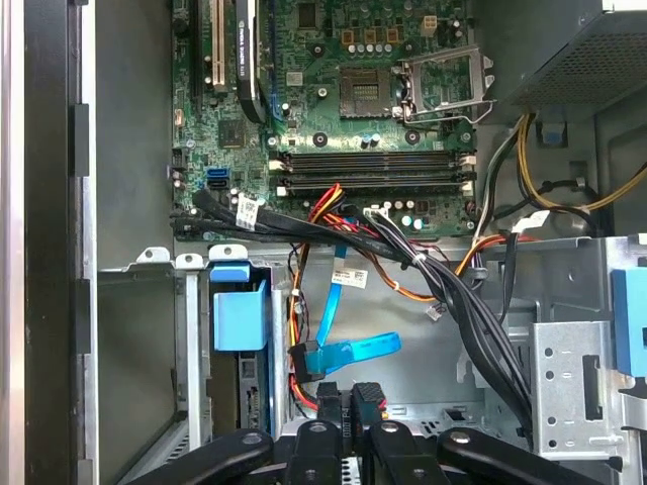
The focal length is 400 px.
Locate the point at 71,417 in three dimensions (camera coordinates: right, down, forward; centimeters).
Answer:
(-10.3, 7.1, 16.4)

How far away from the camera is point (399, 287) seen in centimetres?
31.6

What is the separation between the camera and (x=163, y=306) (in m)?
0.307

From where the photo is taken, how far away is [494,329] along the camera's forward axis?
0.757 ft

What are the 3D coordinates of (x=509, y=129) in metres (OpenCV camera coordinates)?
(0.157, -0.098, 0.333)

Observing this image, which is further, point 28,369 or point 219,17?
point 219,17

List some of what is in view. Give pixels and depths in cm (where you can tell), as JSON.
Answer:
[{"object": "motherboard", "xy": [374, 101], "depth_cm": 32.4}, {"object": "thick black cable loom", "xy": [445, 288]}, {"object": "blue flat cable", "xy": [349, 354]}]

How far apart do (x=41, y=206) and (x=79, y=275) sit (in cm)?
3.2

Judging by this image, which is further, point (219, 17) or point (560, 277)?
point (219, 17)

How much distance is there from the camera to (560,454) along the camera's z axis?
174 mm

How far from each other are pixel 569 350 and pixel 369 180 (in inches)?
7.24

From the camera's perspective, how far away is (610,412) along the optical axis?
6.88 inches

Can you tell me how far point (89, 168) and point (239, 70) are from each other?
12.5cm

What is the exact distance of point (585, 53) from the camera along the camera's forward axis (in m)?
0.222

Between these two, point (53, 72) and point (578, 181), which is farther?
point (578, 181)

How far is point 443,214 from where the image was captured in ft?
1.059

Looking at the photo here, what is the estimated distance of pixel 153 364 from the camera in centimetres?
27.9

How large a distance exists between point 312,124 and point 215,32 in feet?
0.341
